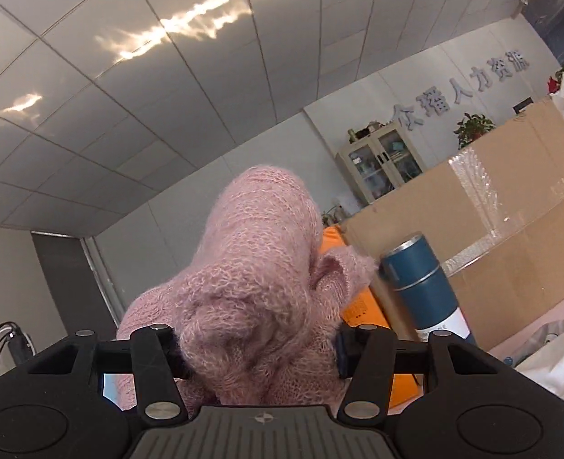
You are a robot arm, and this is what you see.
depth from camera for pixel x=255, y=51
(1) 1.71 metres (2) 2.59 metres (3) 3.94 metres
(2)
How far away from the viewer does pixel x=303, y=141 sit?
(1) 8.86 metres (2) 4.17 metres (3) 39.98 metres (4) 18.83 metres
(2)
Tell me if pixel x=76, y=8 is beyond 0.7 metres from the camera.
(1) No (2) Yes
(2)
Does pixel x=158, y=225 appear deeper in the image than pixel x=34, y=130?
(1) Yes (2) No
(1)
depth of pixel x=300, y=123
(1) 6.50 metres (2) 4.20 metres
(2)
Tell me the distance between the camera and pixel x=489, y=41.
(1) 3.95 metres (2) 1.97 metres (3) 7.92 metres
(1)
